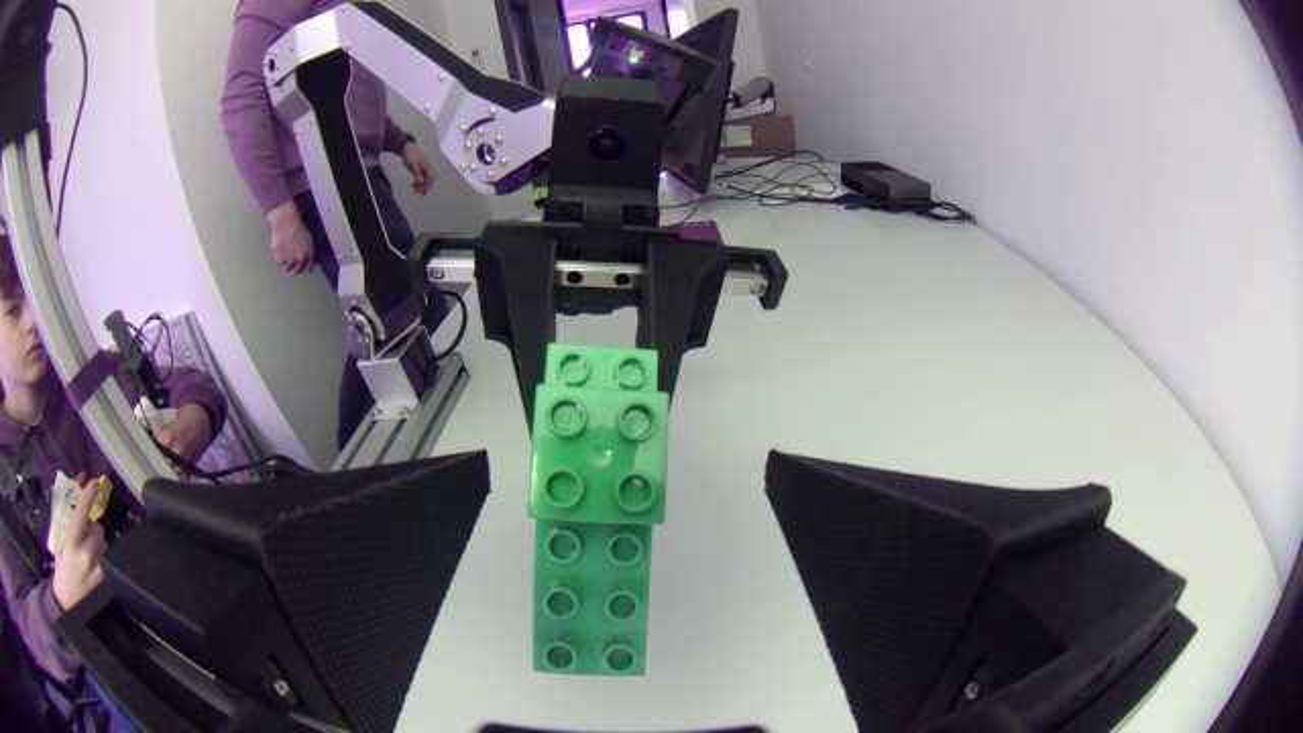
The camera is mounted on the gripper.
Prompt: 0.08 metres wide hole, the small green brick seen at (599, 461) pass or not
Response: yes

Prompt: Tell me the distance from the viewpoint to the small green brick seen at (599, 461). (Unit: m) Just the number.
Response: 0.112

